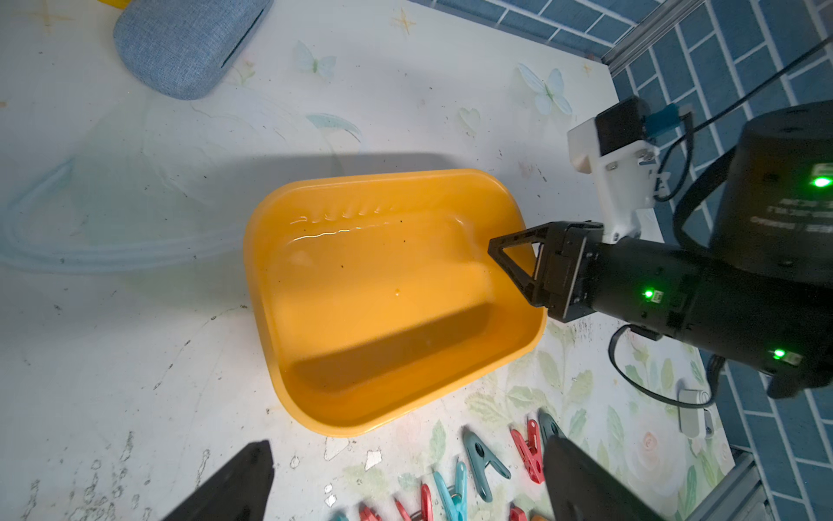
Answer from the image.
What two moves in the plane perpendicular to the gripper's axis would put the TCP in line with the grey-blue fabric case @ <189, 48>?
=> left 16.4cm, up 13.3cm
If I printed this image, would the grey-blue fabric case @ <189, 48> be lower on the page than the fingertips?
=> no
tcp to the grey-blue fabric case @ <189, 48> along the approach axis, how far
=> ~20.7cm
